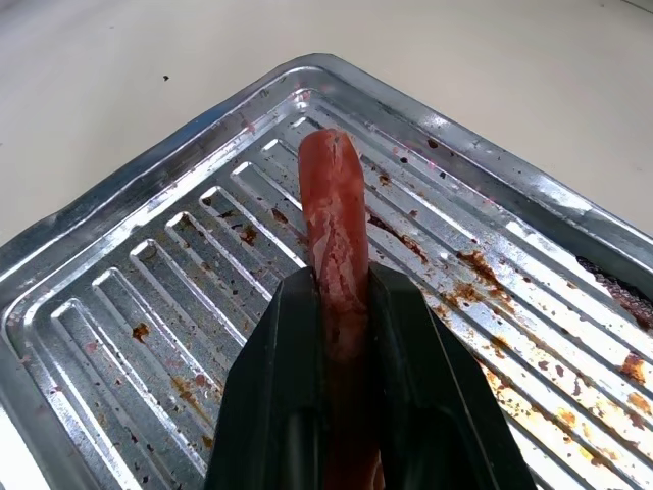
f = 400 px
The distance between the lens and the spot at (104, 429) is 0.096 metres.
The spot at (362, 208) lies at a distance from the sausage at (333, 219) of about 0.012 metres.
From where the picture was taken, the sausage at (333, 219) is about 0.093 metres away.
The z-distance from the camera to the spot at (215, 158) is 0.132 metres.
Measured from the camera, the spot at (384, 388) is 0.064 metres away.
Measured from the camera, the spot at (476, 353) is 0.100 metres away.
Measured in 3D, the distance from the spot at (476, 353) to the spot at (384, 388) is 0.047 metres.
